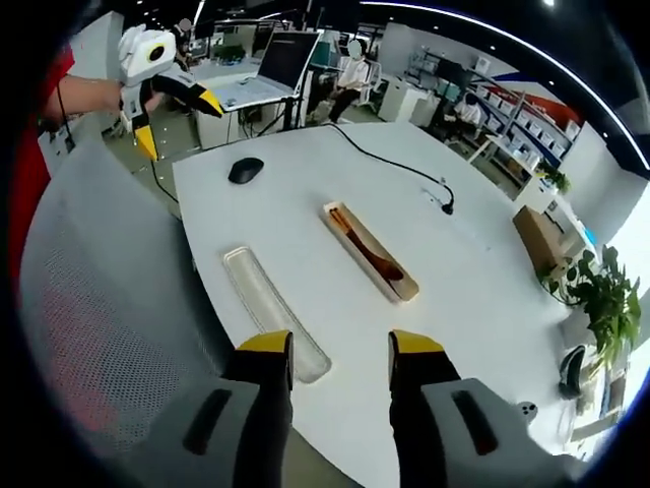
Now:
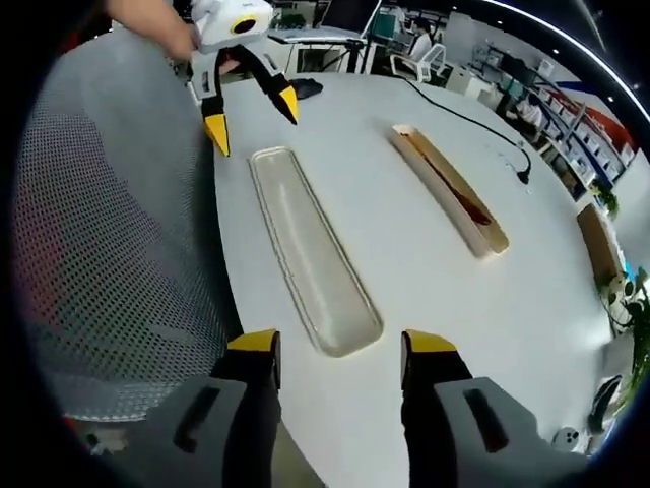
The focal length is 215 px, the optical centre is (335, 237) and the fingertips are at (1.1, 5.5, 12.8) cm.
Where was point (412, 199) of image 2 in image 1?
[341, 272]
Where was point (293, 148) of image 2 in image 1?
[250, 246]
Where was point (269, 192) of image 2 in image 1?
[245, 288]
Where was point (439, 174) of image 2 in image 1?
[360, 247]
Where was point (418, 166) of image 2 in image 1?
[345, 242]
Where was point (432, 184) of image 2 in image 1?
[355, 255]
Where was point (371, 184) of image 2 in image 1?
[310, 268]
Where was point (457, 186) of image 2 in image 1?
[376, 251]
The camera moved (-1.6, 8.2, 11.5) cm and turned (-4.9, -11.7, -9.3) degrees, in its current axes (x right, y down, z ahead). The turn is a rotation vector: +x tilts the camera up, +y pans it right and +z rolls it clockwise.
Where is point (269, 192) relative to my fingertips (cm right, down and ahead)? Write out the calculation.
Match in image 1: (245, 288)
Lens distortion: too large to triangulate
Estimated depth ≈ 21.9 cm
Right of the camera ≈ -7.0 cm
Down from the camera ≈ -4.8 cm
From the fingertips = (right, down, depth) - fingertips = (-7.0, -4.8, 21.9) - (1.1, 5.5, 12.8) = (-8.1, -10.3, 9.1) cm
Between the fingers? no
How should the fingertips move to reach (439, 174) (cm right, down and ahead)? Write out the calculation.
Match in image 1: (360, 247)
Lens distortion: too large to triangulate
Estimated depth ≈ 26.8 cm
Right of the camera ≈ 14.6 cm
Down from the camera ≈ -8.8 cm
From the fingertips = (right, down, depth) - fingertips = (14.6, -8.8, 26.8) - (1.1, 5.5, 12.8) = (13.5, -14.3, 14.0) cm
Between the fingers? no
